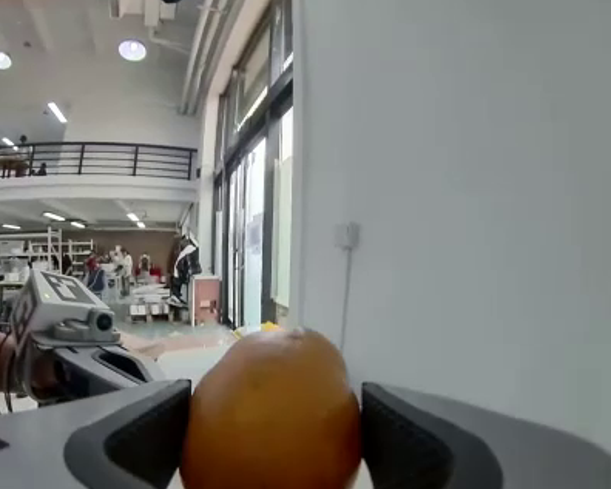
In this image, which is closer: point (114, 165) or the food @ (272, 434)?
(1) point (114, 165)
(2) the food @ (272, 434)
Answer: 2
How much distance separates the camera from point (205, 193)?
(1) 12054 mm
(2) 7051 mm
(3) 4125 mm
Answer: 3
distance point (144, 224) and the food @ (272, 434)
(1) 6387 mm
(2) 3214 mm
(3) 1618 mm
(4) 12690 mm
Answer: 1
